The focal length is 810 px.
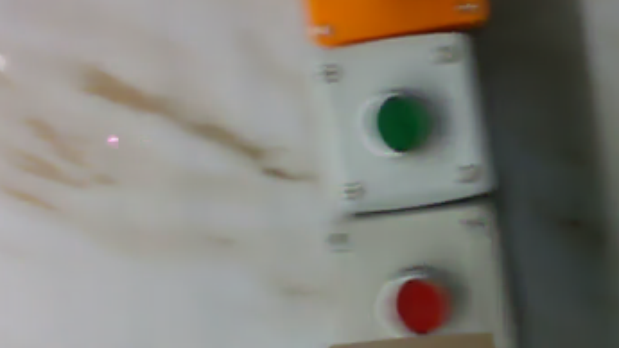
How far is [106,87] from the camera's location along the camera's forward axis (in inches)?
17.60

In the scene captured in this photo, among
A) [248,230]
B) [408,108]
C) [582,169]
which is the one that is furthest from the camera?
[248,230]

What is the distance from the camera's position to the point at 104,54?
446 millimetres

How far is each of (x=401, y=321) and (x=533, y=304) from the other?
113 mm

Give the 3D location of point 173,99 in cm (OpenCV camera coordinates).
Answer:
(-7.1, -3.9, 44.1)

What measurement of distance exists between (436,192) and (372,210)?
3.0 cm

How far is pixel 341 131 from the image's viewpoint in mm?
353

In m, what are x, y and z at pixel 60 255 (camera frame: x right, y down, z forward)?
(-0.133, 0.044, 0.460)

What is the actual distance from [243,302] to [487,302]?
0.154 m

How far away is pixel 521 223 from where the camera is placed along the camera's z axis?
1.353 ft

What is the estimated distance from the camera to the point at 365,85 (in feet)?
1.147

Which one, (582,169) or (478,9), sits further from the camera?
(582,169)

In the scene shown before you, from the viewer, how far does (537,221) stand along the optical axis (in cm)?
41.1

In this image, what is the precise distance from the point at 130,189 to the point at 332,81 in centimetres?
15.1

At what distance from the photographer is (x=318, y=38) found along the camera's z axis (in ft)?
1.190

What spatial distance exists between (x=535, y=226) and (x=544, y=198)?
1.6 cm

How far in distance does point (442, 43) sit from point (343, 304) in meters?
0.120

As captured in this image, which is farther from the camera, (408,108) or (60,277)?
(60,277)

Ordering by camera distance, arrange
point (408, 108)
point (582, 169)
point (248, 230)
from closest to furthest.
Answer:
point (408, 108)
point (582, 169)
point (248, 230)

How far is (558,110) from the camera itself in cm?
40.4

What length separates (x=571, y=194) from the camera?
1.334 feet

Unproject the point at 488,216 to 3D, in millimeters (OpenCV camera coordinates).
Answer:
(76, 18, 336)
